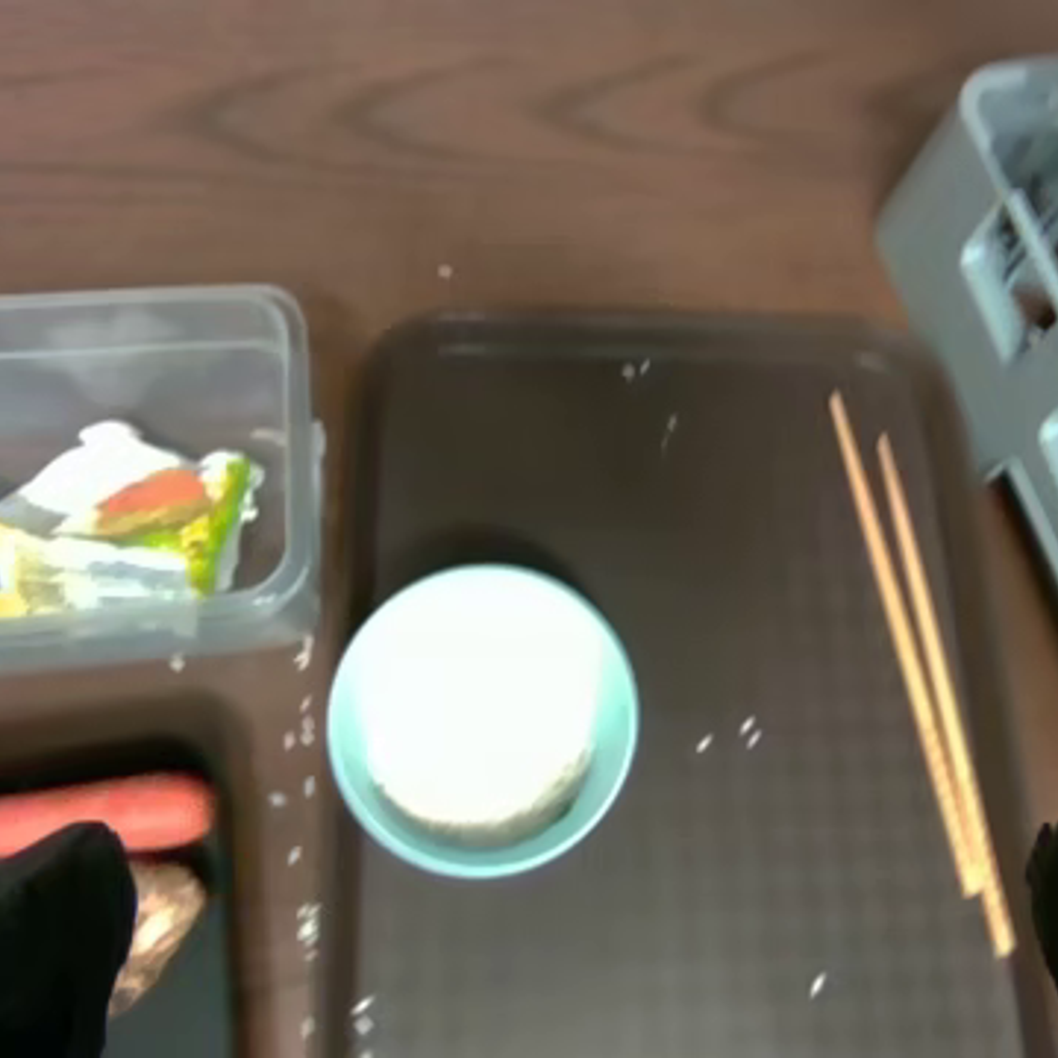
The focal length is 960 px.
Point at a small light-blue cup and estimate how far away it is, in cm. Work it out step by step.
Position in the image: (492, 589)
Endpoints: (481, 565), (481, 877)
Size in pixels = 877 − 565 = 312 px
Actual size ≈ 12.1 cm
Distance = focal length × actual size / size in pixels = 960 × 12.1 / 312 = 37.2 cm
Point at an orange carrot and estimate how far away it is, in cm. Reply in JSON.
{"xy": [151, 806], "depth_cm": 36.9}
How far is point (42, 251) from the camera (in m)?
0.482
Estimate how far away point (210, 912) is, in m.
0.377
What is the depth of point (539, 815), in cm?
39.2
